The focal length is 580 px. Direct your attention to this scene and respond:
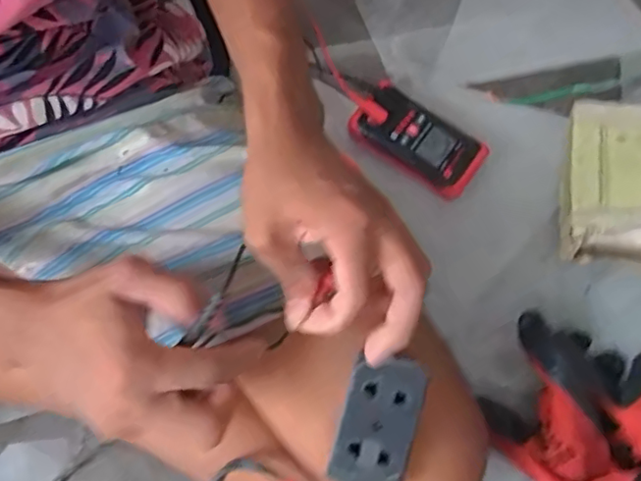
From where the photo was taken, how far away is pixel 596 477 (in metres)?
0.423

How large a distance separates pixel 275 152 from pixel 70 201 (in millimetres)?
162

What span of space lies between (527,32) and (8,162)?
1.642ft

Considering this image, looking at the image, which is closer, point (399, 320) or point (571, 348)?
point (399, 320)

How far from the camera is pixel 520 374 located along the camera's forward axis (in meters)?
0.481

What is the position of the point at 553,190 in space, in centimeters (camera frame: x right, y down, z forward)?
(20.6, -4.5, 51.8)

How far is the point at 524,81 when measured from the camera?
576mm

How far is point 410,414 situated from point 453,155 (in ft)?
0.881

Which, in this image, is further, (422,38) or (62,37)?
(422,38)

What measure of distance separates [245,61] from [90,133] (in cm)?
12.1

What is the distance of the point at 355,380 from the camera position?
13.29 inches

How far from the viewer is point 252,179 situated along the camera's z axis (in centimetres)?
32.7

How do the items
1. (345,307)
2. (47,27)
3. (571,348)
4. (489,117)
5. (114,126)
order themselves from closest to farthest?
1. (345,307)
2. (47,27)
3. (114,126)
4. (571,348)
5. (489,117)

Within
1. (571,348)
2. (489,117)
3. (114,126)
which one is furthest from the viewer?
(489,117)

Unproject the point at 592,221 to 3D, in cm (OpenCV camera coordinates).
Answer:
(21.9, -1.6, 47.0)

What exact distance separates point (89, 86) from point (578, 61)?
45.8cm

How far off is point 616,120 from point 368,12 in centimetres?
25.8

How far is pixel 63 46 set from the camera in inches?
14.91

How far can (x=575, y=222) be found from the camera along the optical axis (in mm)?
477

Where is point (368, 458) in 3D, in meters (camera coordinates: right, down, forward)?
(0.027, 0.122, 0.329)

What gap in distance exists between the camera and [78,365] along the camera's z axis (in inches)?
11.72

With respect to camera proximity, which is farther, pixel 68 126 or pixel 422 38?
pixel 422 38

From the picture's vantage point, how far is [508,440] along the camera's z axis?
1.535 feet
